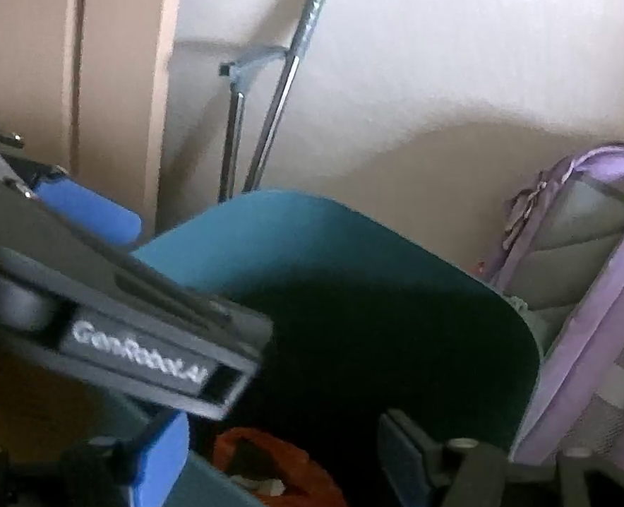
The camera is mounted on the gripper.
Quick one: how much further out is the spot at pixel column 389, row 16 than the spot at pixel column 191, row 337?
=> 452 mm
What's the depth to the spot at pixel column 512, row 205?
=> 511 mm
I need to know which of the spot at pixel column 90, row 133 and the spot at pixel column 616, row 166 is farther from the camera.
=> the spot at pixel column 90, row 133
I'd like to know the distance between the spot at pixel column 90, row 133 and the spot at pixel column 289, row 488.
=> 552 mm
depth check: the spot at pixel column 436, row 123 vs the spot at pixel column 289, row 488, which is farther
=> the spot at pixel column 436, row 123
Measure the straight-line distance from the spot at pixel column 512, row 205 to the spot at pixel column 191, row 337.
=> 473 mm
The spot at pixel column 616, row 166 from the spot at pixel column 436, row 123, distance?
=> 216 mm
